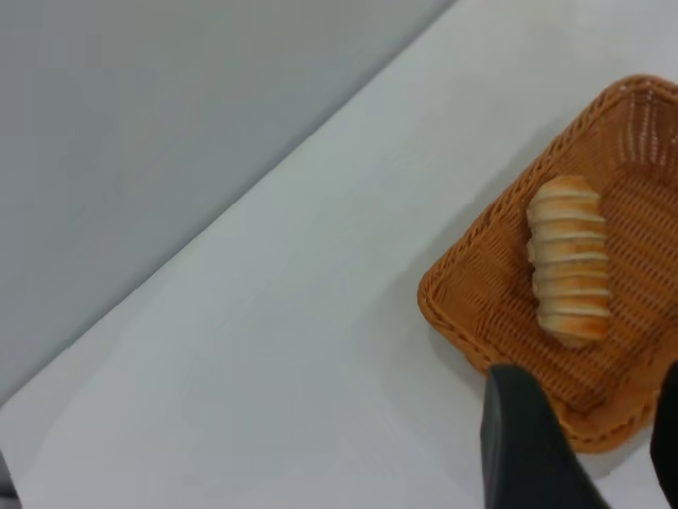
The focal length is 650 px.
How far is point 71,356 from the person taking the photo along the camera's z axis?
30.28 inches

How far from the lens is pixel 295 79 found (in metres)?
0.768

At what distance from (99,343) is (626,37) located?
27.08 inches

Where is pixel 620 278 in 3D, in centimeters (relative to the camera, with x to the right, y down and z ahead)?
(24.5, 1.4, 58.5)

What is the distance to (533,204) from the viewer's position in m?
0.570

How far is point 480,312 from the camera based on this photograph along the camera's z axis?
60.4cm

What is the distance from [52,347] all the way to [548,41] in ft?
2.237

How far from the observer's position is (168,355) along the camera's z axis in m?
0.725

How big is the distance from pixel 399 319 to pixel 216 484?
0.241 meters

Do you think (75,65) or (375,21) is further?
(375,21)

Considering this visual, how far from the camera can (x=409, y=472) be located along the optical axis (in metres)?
0.585

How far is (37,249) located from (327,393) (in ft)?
1.133

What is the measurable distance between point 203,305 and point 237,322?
53 mm

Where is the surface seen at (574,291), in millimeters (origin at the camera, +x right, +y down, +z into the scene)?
(188, 24, 537)

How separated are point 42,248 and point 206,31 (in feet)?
0.942

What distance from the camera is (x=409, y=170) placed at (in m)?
0.731

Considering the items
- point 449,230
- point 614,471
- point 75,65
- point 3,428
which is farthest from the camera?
point 3,428

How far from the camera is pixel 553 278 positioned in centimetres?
54.7

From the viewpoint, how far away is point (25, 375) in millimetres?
783

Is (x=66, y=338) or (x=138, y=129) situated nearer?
(x=138, y=129)

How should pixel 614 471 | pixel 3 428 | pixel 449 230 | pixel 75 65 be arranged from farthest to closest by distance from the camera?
pixel 3 428, pixel 449 230, pixel 75 65, pixel 614 471

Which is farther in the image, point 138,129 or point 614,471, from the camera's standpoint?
point 138,129

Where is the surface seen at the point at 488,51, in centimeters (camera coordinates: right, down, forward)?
(16.8, -24.9, 77.0)
